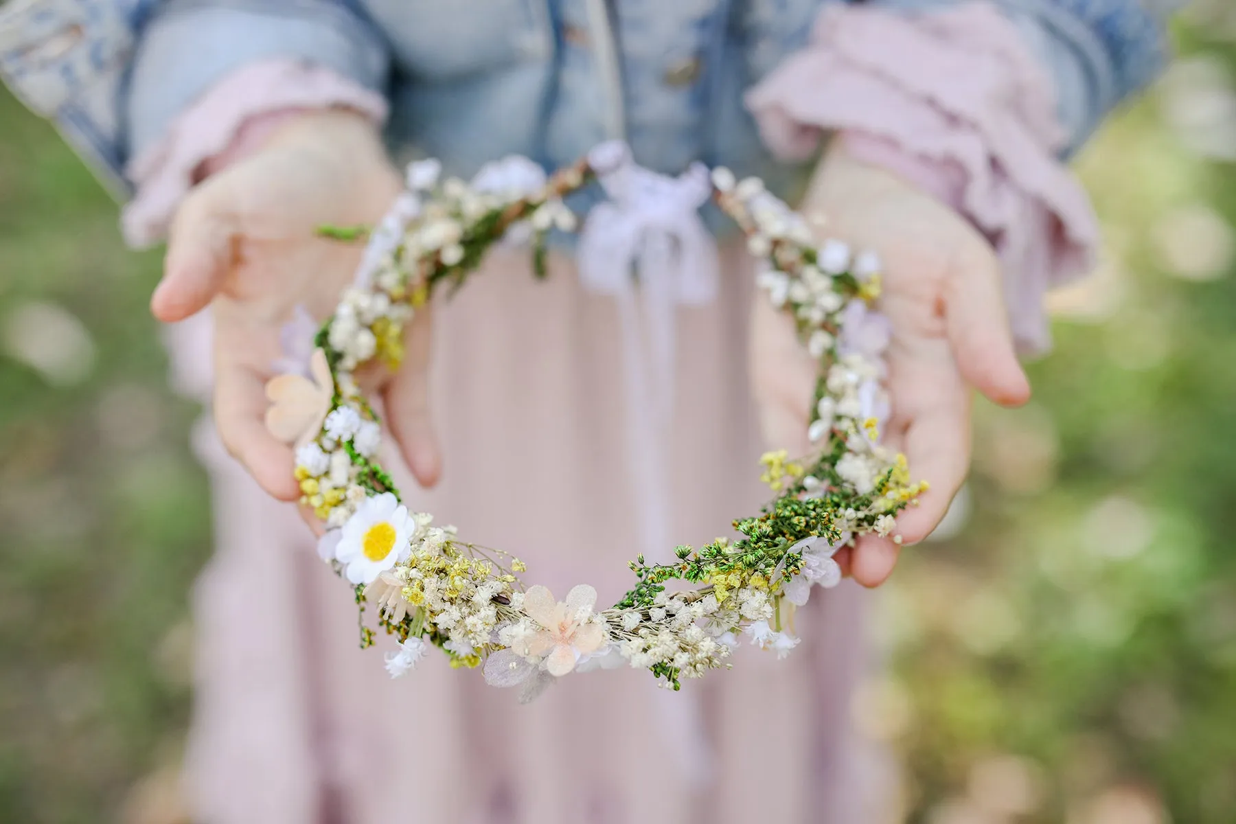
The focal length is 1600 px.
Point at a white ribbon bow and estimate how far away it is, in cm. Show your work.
Location: (667, 284)
Edges: (618, 141), (697, 783)
Apparent size = √((697 − 618)² + (783 − 141)²) = 647 px
Physical size ≈ 19.7 cm
Depth = focal length × physical size ÷ apparent size = 1600 × 19.7 ÷ 647 = 48.7 cm
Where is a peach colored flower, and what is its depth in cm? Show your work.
Location: (299, 402)
Edges: (281, 440), (325, 353)
Apparent size = √((325 − 281)² + (440 − 353)²) = 97 px
Physical size ≈ 2.6 cm
Depth = focal length × physical size ÷ apparent size = 1600 × 2.6 ÷ 97 = 42.9 cm
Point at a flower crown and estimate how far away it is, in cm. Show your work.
Location: (489, 578)
Edges: (267, 425), (925, 485)
Apparent size = √((925 − 267)² + (485 − 425)²) = 661 px
Physical size ≈ 17.5 cm
Depth = focal length × physical size ÷ apparent size = 1600 × 17.5 ÷ 661 = 42.4 cm
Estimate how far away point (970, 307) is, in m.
0.439
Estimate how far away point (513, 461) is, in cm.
56.0
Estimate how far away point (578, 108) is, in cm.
47.3
